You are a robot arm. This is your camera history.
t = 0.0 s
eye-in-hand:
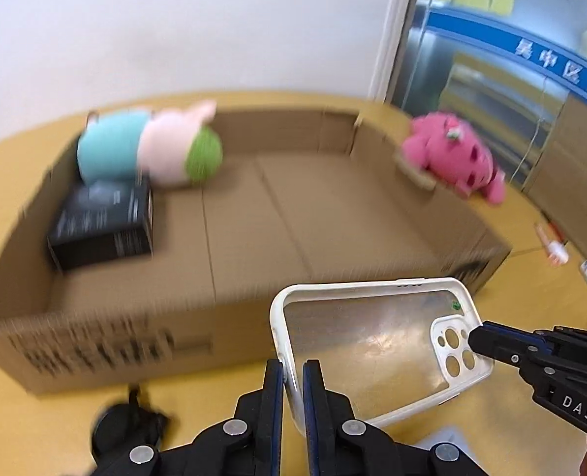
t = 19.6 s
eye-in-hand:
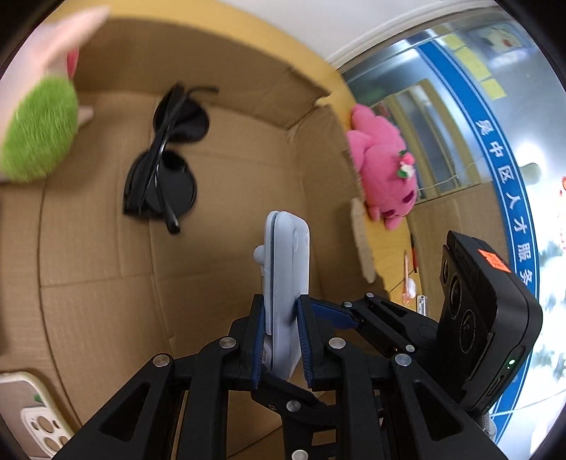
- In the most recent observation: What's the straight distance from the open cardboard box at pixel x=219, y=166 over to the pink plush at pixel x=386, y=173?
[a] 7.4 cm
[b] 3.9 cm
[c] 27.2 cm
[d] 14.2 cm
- [c] 27.2 cm
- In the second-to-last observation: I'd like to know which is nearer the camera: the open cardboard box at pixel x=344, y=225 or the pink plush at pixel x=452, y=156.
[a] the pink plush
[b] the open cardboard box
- [b] the open cardboard box
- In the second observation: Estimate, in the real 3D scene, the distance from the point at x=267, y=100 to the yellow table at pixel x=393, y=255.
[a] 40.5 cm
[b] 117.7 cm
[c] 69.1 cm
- [a] 40.5 cm
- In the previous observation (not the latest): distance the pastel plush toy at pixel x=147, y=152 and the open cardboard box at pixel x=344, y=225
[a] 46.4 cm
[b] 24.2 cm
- [b] 24.2 cm
